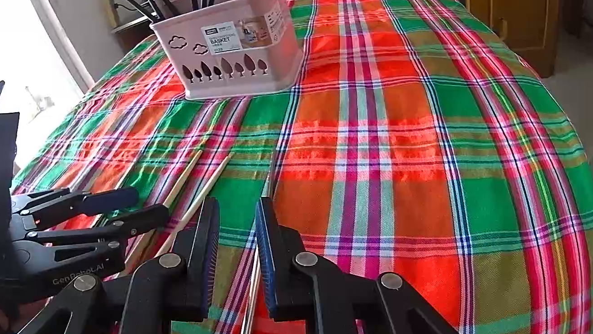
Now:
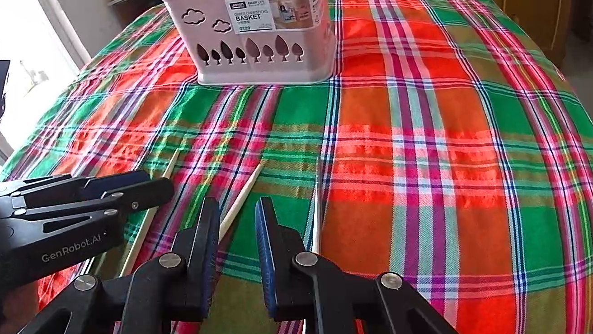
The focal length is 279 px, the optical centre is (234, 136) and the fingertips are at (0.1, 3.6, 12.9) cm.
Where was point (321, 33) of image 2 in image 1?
[283, 49]
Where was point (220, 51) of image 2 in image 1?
[201, 70]
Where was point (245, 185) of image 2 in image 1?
[215, 172]
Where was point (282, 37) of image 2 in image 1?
[249, 55]
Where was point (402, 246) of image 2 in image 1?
[340, 213]
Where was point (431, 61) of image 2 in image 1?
[385, 64]
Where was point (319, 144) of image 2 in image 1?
[276, 138]
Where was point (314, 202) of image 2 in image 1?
[267, 182]
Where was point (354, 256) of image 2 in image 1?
[296, 223]
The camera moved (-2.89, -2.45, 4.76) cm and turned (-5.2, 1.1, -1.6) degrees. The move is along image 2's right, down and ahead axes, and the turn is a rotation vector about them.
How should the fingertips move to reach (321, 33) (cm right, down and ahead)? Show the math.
In image 1: (283, 49)
Lens distortion: too large to triangulate
Depth by eye ≈ 22.2 cm
Right of the camera ≈ 7.5 cm
Down from the camera ≈ -8.9 cm
From the fingertips = (right, down, depth) − fingertips = (7.5, -8.9, 22.2) − (0.1, 3.6, 12.9) = (7.4, -12.5, 9.3) cm
Between the fingers? no
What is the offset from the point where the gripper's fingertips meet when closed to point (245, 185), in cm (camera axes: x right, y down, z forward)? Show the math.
In image 1: (215, 172)
Lens distortion: small
Without the rotation = (215, 172) rotated by (5.2, -1.1, 1.6) degrees = (209, 146)
Shift in y = 146 − 185 = -39 px
Pixels from centre = 146 − 136 = 10 px
Depth = (focal length × move down − pixels from centre × move ahead) / shift = (279 × (-2.45) − 10 × 4.76) / (-39) = (-683.55 − 47.6) / (-39) = -731.15 / (-39) = 18.7 cm
Right of the camera = (x − centre x) × depth / focal length = (245 − 234) × 18.7 / 279 = 0.7 cm
Down from the camera = (y − centre y) × depth / focal length = (185 − 136) × 18.7 / 279 = 3.3 cm
From the fingertips = (right, down, depth) − fingertips = (0.7, 3.3, 18.7) − (0.1, 3.6, 12.9) = (0.6, -0.3, 5.8) cm
Between the fingers? no
